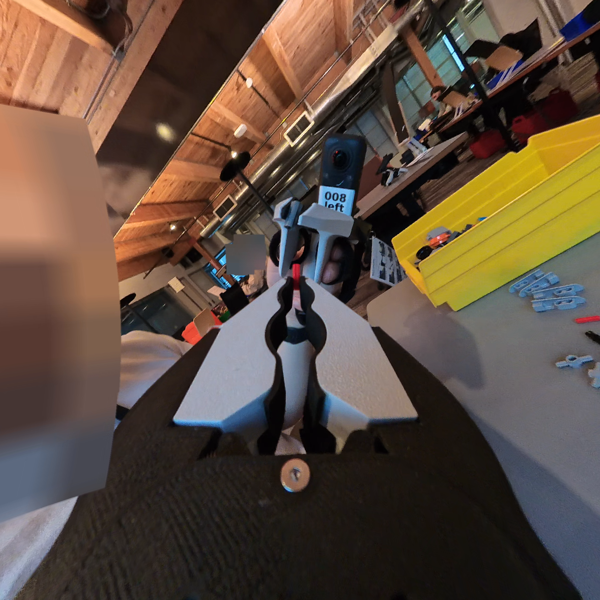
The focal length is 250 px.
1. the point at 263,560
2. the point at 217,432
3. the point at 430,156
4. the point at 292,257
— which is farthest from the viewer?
the point at 430,156

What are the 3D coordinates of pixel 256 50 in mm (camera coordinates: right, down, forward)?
(-666, -3843, 3876)

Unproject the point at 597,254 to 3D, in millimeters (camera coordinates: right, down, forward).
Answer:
(342, -52, 289)

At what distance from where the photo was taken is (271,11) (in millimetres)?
1995

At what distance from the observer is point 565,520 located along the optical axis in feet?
0.514

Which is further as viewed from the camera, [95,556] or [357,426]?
[357,426]

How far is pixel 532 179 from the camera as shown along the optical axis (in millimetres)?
452

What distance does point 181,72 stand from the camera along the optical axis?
2.297 m

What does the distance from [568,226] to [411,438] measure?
41.4cm

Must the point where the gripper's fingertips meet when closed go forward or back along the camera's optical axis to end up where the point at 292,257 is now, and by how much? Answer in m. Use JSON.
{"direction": "forward", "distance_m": 0.061}

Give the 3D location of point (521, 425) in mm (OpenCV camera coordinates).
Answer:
(186, 105, 211)

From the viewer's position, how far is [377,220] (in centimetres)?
185.2

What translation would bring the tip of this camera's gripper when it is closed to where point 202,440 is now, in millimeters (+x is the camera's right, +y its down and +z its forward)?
(-22, 47, -93)

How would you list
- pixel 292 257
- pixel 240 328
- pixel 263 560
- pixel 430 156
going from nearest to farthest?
1. pixel 263 560
2. pixel 240 328
3. pixel 292 257
4. pixel 430 156

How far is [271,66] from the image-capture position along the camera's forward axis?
174.72 inches

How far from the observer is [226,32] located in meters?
2.107

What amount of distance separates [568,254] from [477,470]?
0.412 m

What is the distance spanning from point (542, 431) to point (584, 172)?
0.292 meters

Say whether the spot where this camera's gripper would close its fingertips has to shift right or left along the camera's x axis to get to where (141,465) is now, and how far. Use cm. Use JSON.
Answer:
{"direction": "left", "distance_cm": 3.3}

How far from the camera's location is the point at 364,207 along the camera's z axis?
5.871 feet

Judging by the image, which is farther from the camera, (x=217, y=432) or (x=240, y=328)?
(x=240, y=328)

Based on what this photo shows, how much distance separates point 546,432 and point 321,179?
11.80 inches

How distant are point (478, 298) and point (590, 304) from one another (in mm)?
118

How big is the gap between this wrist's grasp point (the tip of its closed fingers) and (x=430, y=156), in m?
1.750

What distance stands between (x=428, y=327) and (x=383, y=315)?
13.3cm

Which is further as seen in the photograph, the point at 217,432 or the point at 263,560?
the point at 217,432

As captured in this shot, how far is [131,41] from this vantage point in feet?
7.252
